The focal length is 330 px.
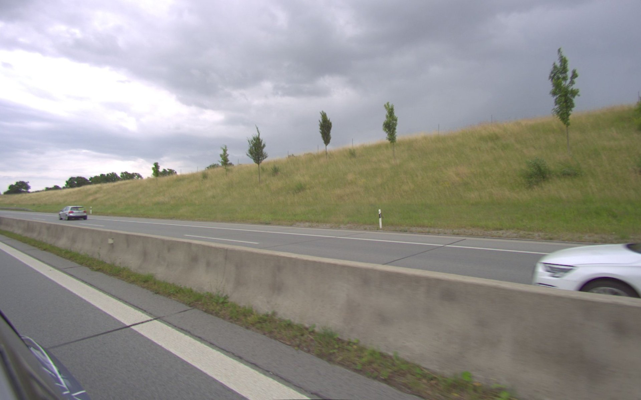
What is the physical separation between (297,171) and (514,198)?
2543 centimetres

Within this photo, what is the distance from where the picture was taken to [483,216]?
17461mm

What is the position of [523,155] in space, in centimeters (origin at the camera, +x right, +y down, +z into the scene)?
(1490, -303, 2385)

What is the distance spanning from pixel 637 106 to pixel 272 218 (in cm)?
2987

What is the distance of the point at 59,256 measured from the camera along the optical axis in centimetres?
958

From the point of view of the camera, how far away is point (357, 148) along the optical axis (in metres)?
40.1

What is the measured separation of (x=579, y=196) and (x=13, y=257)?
904 inches

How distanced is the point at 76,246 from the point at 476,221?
56.0 feet

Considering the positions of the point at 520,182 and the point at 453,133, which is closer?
the point at 520,182

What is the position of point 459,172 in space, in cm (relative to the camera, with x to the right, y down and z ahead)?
(1013, -179, 2337)

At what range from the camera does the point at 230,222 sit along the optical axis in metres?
28.9

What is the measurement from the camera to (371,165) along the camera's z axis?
32.5 m

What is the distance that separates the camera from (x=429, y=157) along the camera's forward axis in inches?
1168

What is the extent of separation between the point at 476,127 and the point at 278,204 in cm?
2089

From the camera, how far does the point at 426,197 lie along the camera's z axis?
22.0 m

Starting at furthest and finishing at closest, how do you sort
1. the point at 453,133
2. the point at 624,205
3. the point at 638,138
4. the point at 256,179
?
the point at 256,179
the point at 453,133
the point at 638,138
the point at 624,205

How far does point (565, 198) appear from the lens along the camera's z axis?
16685 mm

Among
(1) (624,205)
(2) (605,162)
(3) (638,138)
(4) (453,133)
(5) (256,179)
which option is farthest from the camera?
(5) (256,179)

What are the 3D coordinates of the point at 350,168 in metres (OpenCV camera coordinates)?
(3.60, -3.04, 34.14)

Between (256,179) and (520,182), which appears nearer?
(520,182)

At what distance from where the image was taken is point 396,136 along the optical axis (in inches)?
1217

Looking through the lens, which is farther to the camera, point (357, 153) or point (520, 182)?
point (357, 153)

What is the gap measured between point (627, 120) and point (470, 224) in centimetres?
1723
